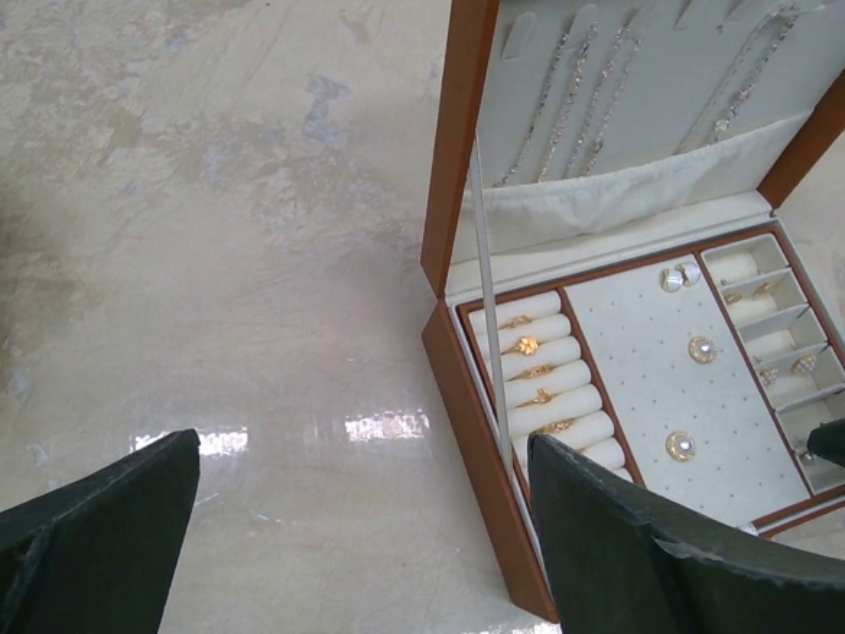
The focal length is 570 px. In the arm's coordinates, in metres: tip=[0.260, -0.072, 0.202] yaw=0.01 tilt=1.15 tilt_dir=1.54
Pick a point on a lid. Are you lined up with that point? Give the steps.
Lid: pixel (618, 114)
Where the gripper would land, going straight down: (341, 492)
Gap right in the image ≈ 0.119 m
Gap up in the image ≈ 0.159 m
Image right, in the arm's axes = (cos(yaw), sin(yaw)) = (cos(0.01), sin(0.01)) = (1.000, 0.010)
Image up, in the arm's axes = (-sin(yaw), cos(yaw)) = (-0.010, 1.000)
Move = gap right · image right + gap up · image up = 0.119 · (1.000, 0.010) + 0.159 · (-0.010, 1.000) = (0.117, 0.160) m
Target = tip + move = (0.260, -0.072) + (0.117, 0.160) = (0.377, 0.088) m
Length of the move = √(0.117² + 0.160²) = 0.198 m
Lined up (within 0.02 m)? 0.198 ≥ 0.02, so no
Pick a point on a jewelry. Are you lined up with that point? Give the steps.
Jewelry: pixel (529, 345)
Where the gripper would land, going straight down: (341, 492)
Gap right in the image ≈ 0.096 m
Gap up in the image ≈ 0.072 m
Image right, in the arm's axes = (cos(yaw), sin(yaw)) = (cos(0.01), sin(0.01)) = (1.000, 0.010)
Image up, in the arm's axes = (-sin(yaw), cos(yaw)) = (-0.010, 1.000)
Move = gap right · image right + gap up · image up = 0.096 · (1.000, 0.010) + 0.072 · (-0.010, 1.000) = (0.095, 0.073) m
Target = tip + move = (0.260, -0.072) + (0.095, 0.073) = (0.355, 0.001) m
Length of the move = √(0.095² + 0.073²) = 0.120 m
Lined up (within 0.02 m)? 0.120 ≥ 0.02, so no
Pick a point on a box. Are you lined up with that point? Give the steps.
Box: pixel (634, 137)
Where the gripper would land, going straight down: (341, 492)
Gap right in the image ≈ 0.136 m
Gap up in the image ≈ 0.161 m
Image right, in the arm's axes = (cos(yaw), sin(yaw)) = (cos(0.01), sin(0.01)) = (1.000, 0.010)
Image up, in the arm's axes = (-sin(yaw), cos(yaw)) = (-0.010, 1.000)
Move = gap right · image right + gap up · image up = 0.136 · (1.000, 0.010) + 0.161 · (-0.010, 1.000) = (0.134, 0.162) m
Target = tip + move = (0.260, -0.072) + (0.134, 0.162) = (0.394, 0.090) m
Length of the move = √(0.134² + 0.162²) = 0.210 m
Lined up (within 0.02 m)? 0.210 ≥ 0.02, so no
